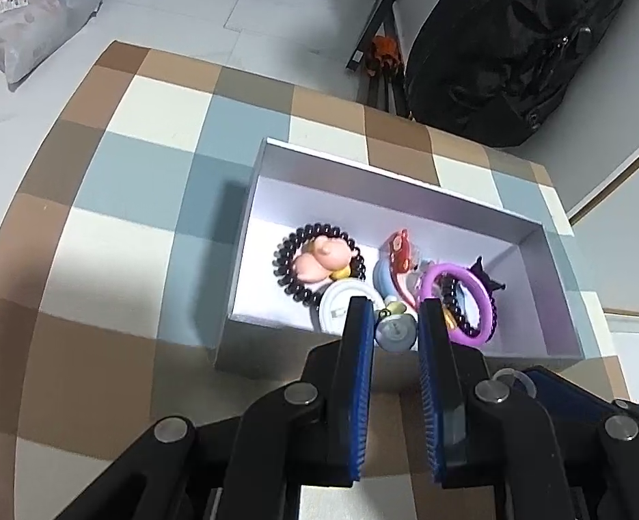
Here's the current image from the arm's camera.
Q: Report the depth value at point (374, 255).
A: 26.3 cm
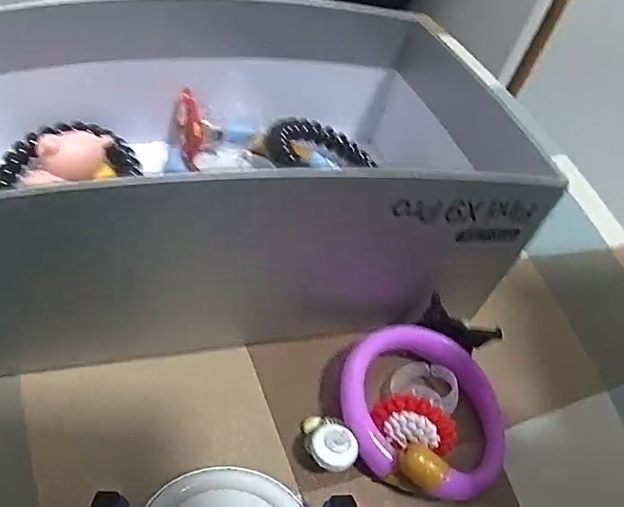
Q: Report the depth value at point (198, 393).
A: 14.1 cm
